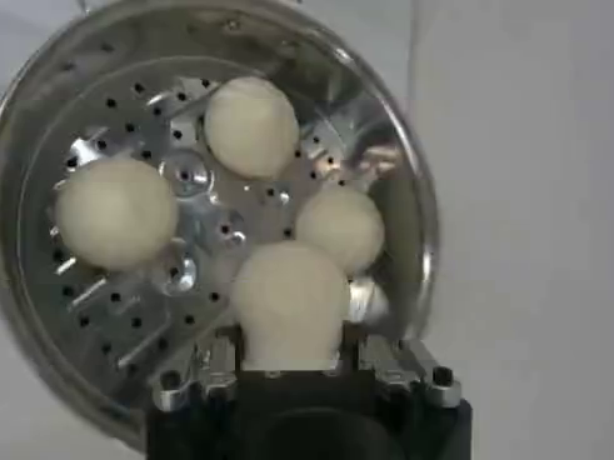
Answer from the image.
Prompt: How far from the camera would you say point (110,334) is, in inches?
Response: 10.3

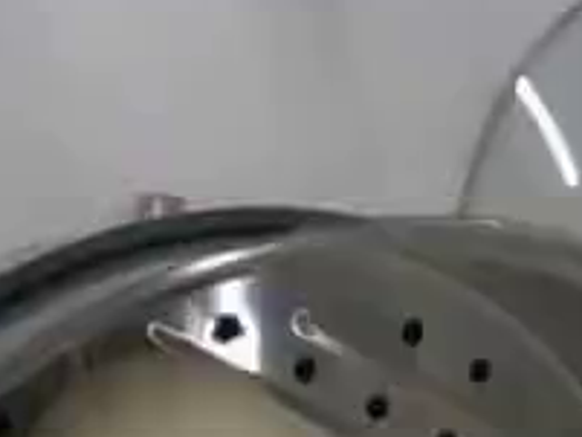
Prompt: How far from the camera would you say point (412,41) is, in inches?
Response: 17.3

